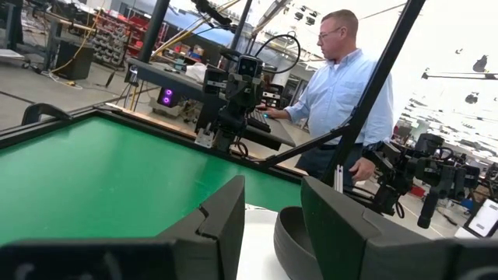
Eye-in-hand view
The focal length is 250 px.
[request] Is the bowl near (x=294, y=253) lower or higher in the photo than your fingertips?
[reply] Lower.
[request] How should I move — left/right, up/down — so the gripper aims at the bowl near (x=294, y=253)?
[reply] 4.6 centimeters to the right / 19.5 centimeters down.
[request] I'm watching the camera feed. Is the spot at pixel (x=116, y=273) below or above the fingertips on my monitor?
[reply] Below.
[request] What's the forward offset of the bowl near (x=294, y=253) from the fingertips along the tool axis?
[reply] Approx. 16.5 centimeters.
